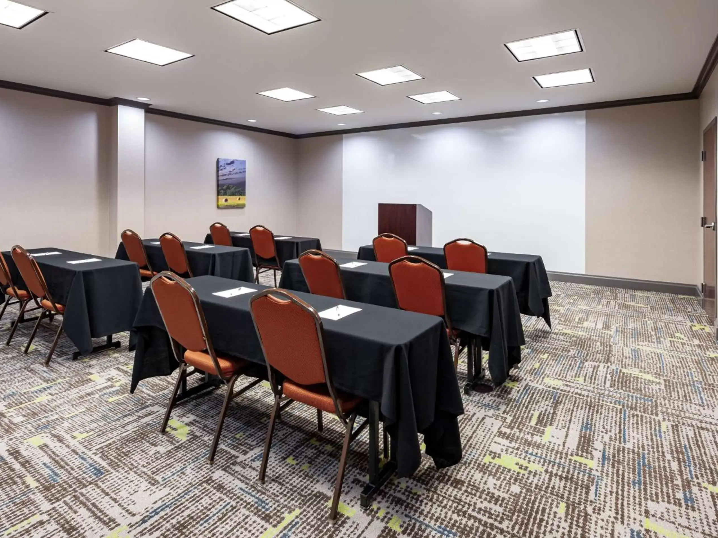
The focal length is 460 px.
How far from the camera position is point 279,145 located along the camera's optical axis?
10182 millimetres

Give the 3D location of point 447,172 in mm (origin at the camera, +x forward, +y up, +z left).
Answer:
(8521, 1808, -1659)

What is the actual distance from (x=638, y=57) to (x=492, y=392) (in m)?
3.94

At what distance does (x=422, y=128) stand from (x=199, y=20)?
5.57 metres

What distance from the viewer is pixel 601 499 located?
205 centimetres

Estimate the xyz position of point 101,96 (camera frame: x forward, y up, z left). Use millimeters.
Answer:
(6698, 2541, 3788)

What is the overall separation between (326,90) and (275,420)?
197 inches

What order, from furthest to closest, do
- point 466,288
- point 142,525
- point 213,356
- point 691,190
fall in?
point 691,190 > point 466,288 > point 213,356 > point 142,525

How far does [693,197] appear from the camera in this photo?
639 cm

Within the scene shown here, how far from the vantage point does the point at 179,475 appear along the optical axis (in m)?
2.23

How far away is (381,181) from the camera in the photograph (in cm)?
943

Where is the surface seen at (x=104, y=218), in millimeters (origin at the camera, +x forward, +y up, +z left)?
(7069, 781, 3949)

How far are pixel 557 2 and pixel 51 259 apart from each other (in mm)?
4976

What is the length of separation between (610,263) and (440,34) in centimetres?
480

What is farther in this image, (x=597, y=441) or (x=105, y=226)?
(x=105, y=226)

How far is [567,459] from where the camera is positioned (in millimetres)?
2369

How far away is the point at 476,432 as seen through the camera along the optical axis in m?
2.66

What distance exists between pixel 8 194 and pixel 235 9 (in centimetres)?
442

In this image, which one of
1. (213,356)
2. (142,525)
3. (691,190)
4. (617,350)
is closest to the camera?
(142,525)

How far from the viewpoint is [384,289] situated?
3714 mm

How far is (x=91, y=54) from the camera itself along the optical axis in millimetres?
4721

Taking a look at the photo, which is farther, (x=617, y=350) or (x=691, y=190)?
(x=691, y=190)

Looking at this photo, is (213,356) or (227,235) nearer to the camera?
(213,356)
